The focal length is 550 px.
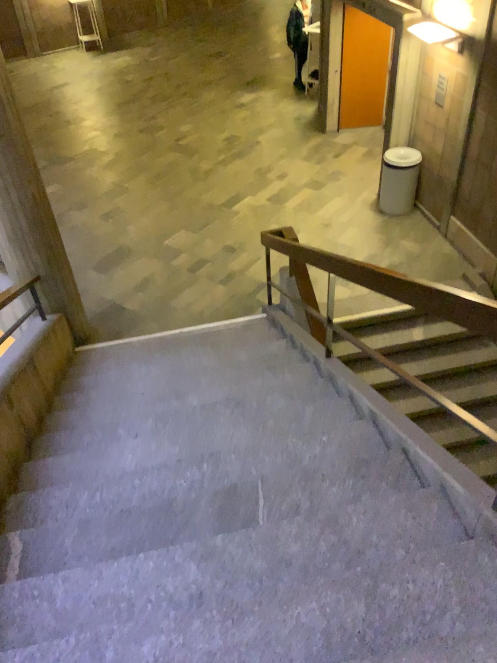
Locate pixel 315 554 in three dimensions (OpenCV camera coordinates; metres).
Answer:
(0.25, 0.84, 2.00)

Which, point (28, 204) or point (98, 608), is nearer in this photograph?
point (98, 608)

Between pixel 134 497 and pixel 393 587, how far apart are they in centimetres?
126

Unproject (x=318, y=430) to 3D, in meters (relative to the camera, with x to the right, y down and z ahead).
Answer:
(0.38, 0.56, 2.94)

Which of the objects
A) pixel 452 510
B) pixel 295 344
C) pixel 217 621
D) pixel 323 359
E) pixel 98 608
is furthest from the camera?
pixel 295 344

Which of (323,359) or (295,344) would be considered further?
(295,344)

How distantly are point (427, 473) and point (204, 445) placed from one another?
1.17 meters

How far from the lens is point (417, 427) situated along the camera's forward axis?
2.61 m

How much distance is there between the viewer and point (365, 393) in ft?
9.94

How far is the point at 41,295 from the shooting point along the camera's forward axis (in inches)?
196

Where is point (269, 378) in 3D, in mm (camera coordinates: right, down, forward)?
(151, 371, 3797)

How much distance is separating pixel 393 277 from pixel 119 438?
1.81m

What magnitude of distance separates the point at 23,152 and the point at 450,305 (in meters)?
3.75

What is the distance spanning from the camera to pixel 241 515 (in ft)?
7.60

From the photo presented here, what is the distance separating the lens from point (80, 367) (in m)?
4.61

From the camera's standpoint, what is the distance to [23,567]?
2.20 m

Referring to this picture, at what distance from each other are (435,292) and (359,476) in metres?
0.91

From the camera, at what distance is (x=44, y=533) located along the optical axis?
2375mm

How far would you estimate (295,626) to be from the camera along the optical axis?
1703mm

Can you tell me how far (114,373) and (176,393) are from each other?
85cm

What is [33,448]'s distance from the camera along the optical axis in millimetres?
3223

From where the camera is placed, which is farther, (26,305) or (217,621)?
(26,305)

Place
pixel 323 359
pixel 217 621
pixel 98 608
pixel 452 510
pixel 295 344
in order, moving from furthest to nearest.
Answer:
1. pixel 295 344
2. pixel 323 359
3. pixel 452 510
4. pixel 98 608
5. pixel 217 621
